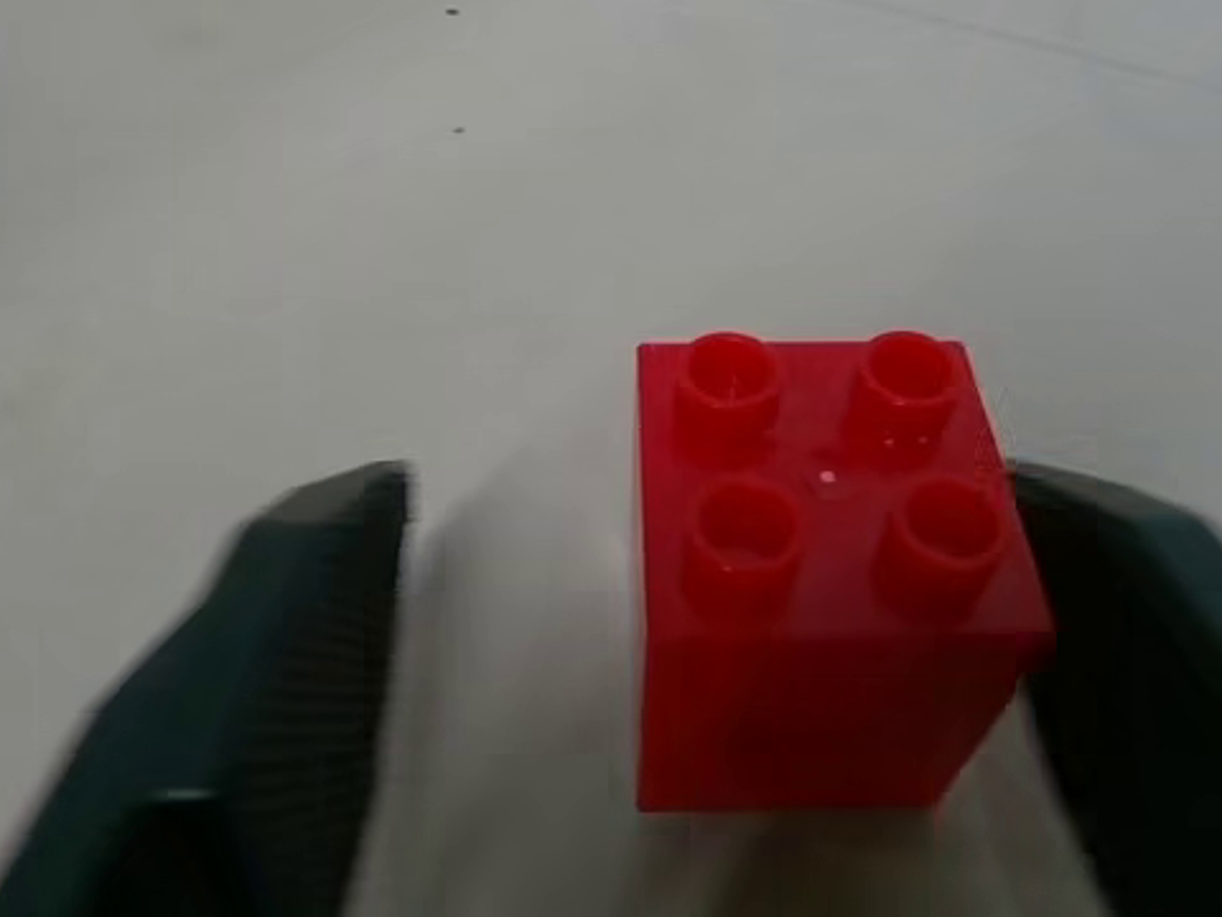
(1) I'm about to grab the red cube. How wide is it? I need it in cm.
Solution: For the red cube, the width is 3.0 cm.
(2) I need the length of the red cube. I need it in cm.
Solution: The length of the red cube is about 4.4 cm.
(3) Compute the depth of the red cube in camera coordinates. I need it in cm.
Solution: In this image, the depth of the red cube is roughly 7.9 cm.
